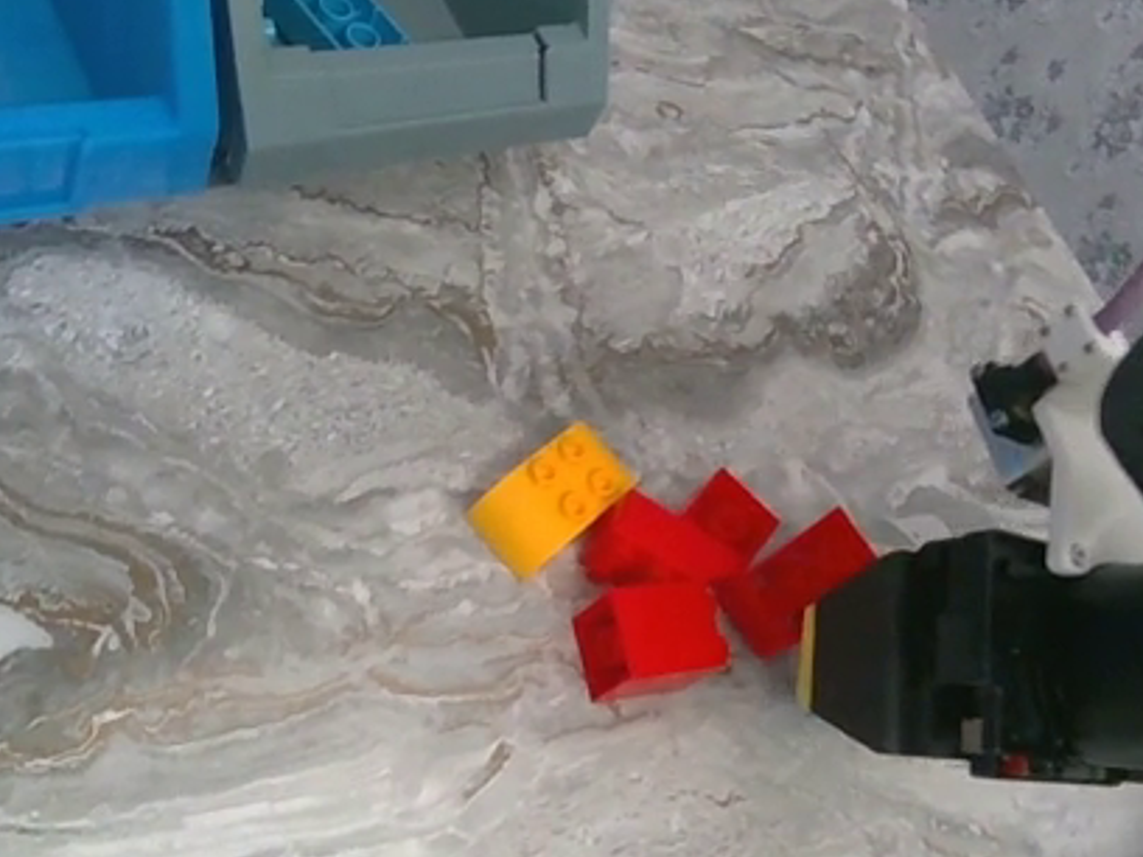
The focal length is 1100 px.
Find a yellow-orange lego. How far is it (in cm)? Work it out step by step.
Pixel: (550, 499)
Endpoints: (491, 550), (610, 448)
Span in pixels = √((610 - 491)² + (550 - 448)²) = 157 px
Real span ≈ 5.9 cm
Distance = focal length · real span / span in pixels = 1100 · 5.9 / 157 = 41.3 cm
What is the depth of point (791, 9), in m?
0.604
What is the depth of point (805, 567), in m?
0.421
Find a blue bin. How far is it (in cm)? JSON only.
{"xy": [15, 60], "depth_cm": 37.8}
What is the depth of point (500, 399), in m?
0.416
